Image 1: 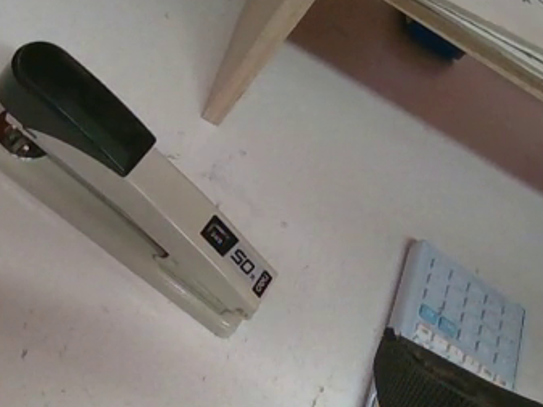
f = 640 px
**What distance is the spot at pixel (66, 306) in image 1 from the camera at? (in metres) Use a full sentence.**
The spot at pixel (66, 306) in image 1 is at a depth of 0.26 m.

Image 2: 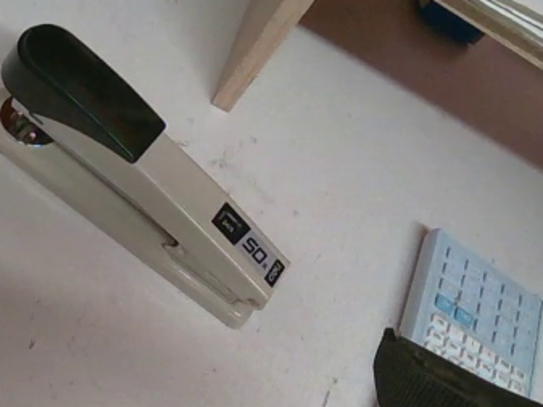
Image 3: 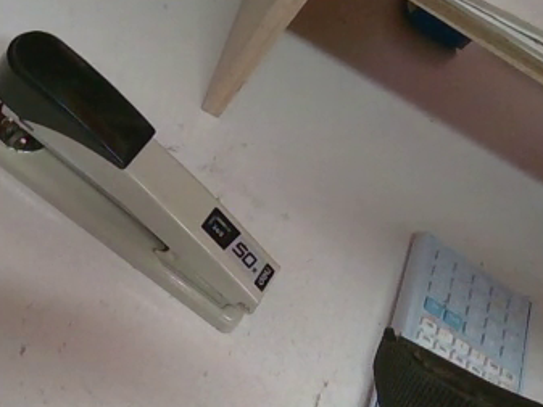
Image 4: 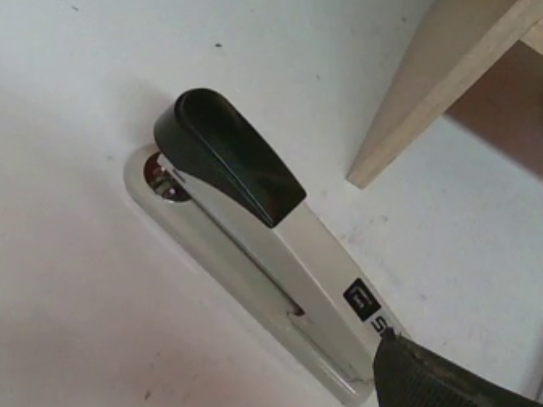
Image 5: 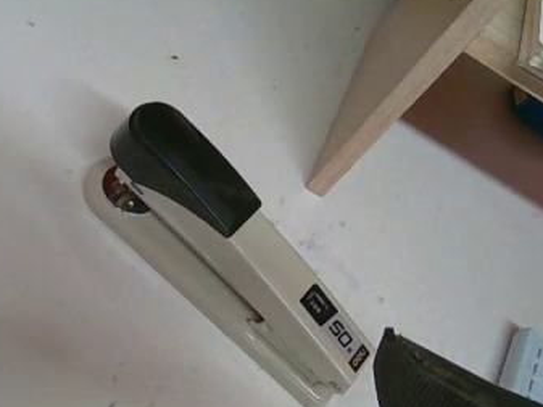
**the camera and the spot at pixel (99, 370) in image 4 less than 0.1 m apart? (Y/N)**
N

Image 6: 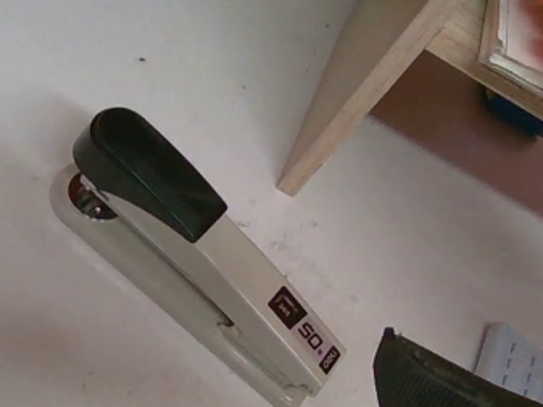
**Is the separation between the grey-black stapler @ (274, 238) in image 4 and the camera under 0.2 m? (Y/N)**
N

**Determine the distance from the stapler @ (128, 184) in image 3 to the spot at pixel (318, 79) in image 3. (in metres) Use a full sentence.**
A straight line from the stapler @ (128, 184) in image 3 to the spot at pixel (318, 79) in image 3 would be 0.19 m long.

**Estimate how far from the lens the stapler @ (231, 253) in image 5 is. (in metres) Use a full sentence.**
The camera is separated from the stapler @ (231, 253) in image 5 by 0.26 m.

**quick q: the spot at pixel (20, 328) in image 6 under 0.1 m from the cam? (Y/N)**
N

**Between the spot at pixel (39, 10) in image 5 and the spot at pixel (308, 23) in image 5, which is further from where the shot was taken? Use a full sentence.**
Depth comparison of the spot at pixel (308, 23) in image 5 and the spot at pixel (39, 10) in image 5: the farther is the spot at pixel (308, 23) in image 5.

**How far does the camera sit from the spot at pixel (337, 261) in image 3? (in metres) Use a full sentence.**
Relative to the camera, the spot at pixel (337, 261) in image 3 sits at a depth of 0.34 m.

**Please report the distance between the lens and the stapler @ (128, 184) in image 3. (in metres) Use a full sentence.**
Looking through the camera, the stapler @ (128, 184) in image 3 is about 0.25 m away.

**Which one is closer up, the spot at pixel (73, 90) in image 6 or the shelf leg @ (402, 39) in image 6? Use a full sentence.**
Checking the spot at pixel (73, 90) in image 6 against the shelf leg @ (402, 39) in image 6, the one with less depth is the shelf leg @ (402, 39) in image 6.

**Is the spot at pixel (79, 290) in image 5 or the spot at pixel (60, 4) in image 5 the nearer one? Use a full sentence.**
Looking at the spot at pixel (79, 290) in image 5 and the spot at pixel (60, 4) in image 5, the camera sits closer to the spot at pixel (79, 290) in image 5.

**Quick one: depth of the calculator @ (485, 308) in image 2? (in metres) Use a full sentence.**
The distance from the camera to the calculator @ (485, 308) in image 2 is 0.35 m.

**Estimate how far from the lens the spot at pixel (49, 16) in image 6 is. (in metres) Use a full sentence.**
Relative to the camera, the spot at pixel (49, 16) in image 6 sits at a depth of 0.34 m.

